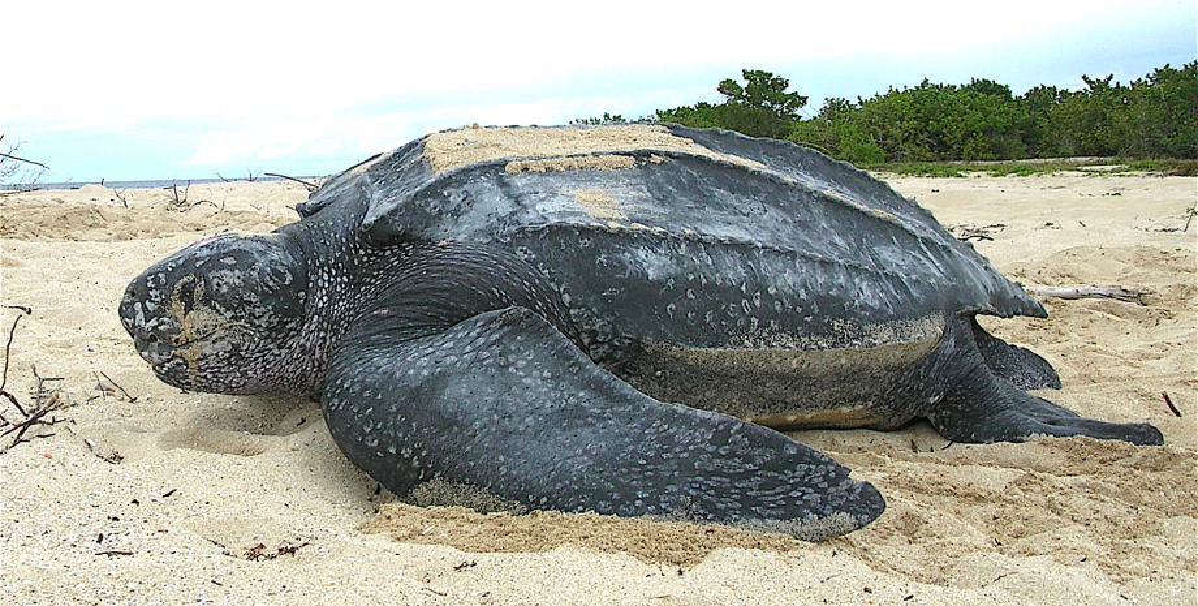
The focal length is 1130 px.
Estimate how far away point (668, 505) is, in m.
1.648
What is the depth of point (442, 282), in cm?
198.0
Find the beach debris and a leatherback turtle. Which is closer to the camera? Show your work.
Beach debris: at (1090, 293), depth ≈ 329.8 cm
Leatherback turtle: at (612, 321), depth ≈ 198.5 cm
Compare the depths: 198.5 < 329.8
Closer to the camera: leatherback turtle
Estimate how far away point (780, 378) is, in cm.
207.7
